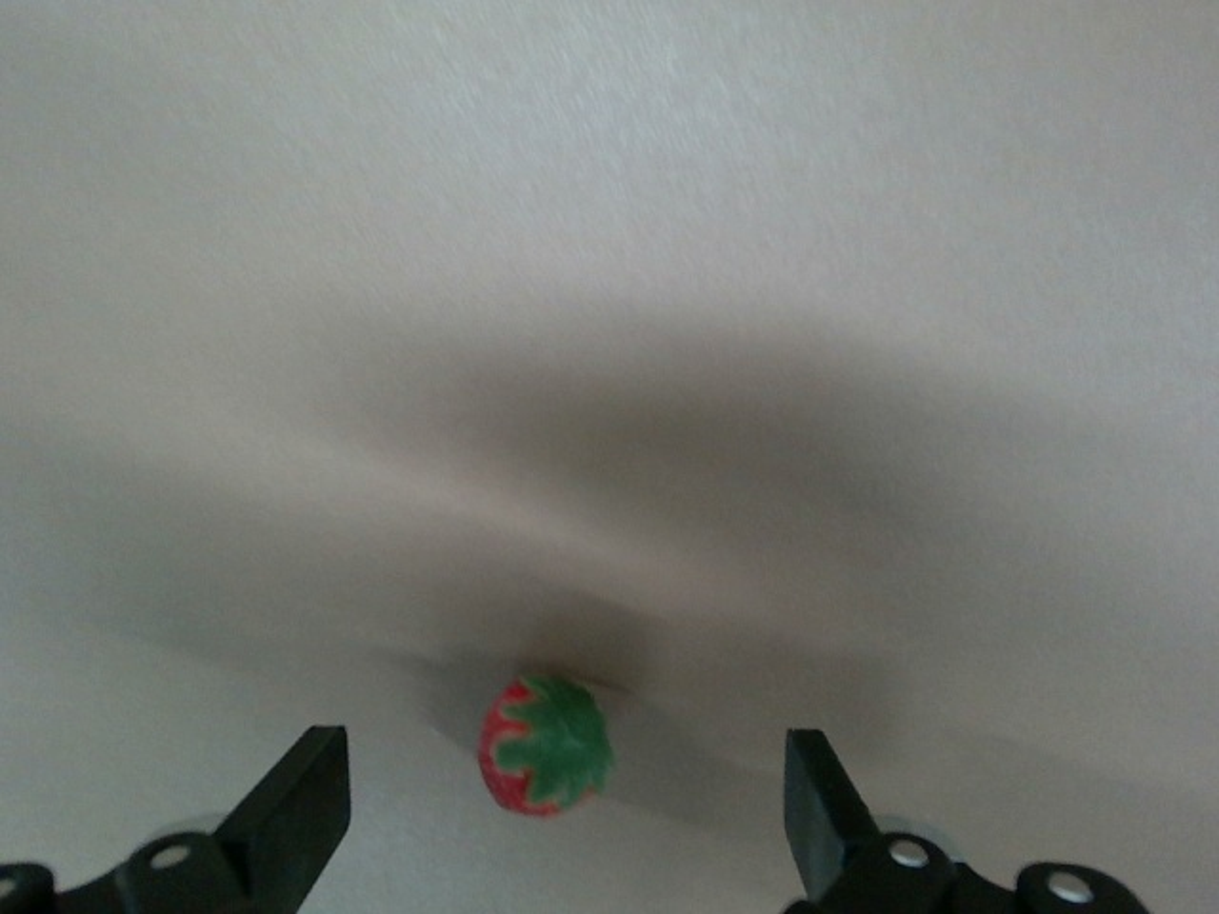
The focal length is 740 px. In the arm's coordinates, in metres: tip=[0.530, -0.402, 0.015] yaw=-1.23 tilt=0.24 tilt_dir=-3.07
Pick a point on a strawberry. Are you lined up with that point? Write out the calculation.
Strawberry: pixel (547, 745)
Going straight down, the gripper lands at: (571, 730)
Offset right in the image ≈ -0.006 m
Offset up in the image ≈ -0.001 m
Image right, in the arm's axes = (cos(yaw), sin(yaw)) = (cos(-1.23), sin(-1.23)) = (0.334, -0.942)
Image up, in the arm's axes = (-sin(yaw), cos(yaw)) = (0.942, 0.334)
Move = offset right × image right + offset up × image up = -0.006 × (0.334, -0.942) + (-0.001) × (0.942, 0.334) = (-0.003, 0.005) m
New position = tip + move = (0.530, -0.402) + (-0.003, 0.005) = (0.527, -0.397) m
Length of the move = √((-0.003)² + 0.005²) = 0.006 m
Lined up (within 0.02 m)? 0.006 < 0.02, so yes
